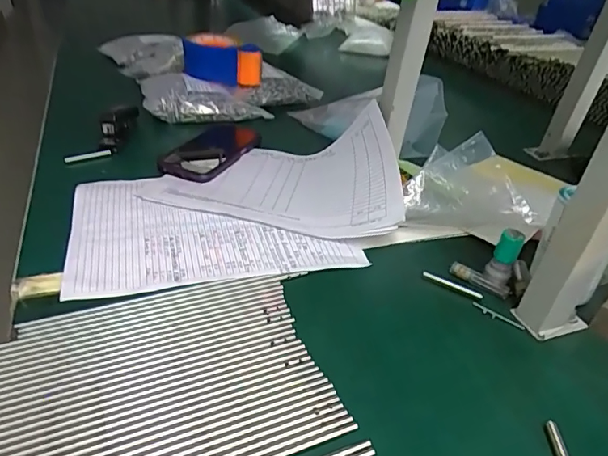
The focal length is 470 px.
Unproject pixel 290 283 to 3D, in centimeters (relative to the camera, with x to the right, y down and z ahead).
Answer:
(-1.3, 5.3, 45.5)

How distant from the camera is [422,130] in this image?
719 mm

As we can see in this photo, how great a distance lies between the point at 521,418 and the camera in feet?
1.17

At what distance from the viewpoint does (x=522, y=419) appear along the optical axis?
1.169 feet

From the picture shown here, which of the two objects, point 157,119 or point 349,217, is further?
point 157,119

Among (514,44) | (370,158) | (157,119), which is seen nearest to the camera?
(370,158)

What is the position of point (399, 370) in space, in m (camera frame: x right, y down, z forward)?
(0.074, 0.111, 0.372)

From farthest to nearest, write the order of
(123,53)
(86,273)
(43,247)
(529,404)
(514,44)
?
(514,44)
(123,53)
(43,247)
(86,273)
(529,404)

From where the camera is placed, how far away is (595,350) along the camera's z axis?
16.94 inches

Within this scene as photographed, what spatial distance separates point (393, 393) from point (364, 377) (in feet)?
0.08

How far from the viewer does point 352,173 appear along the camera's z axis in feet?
2.04

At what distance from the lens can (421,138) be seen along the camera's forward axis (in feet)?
2.32

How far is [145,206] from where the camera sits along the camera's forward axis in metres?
0.52

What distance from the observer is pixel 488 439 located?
0.34 m

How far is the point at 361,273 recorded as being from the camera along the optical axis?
1.557 ft

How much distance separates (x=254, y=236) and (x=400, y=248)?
0.538ft

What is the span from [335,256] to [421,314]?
4.17 inches

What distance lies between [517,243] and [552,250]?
5.5 cm

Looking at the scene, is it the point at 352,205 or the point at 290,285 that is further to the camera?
the point at 352,205

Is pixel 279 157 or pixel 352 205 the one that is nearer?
pixel 352 205

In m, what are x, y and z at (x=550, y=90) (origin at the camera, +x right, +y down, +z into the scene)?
(0.548, -0.306, 1.075)

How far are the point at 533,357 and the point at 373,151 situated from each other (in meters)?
0.30

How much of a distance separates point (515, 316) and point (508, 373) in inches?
3.23
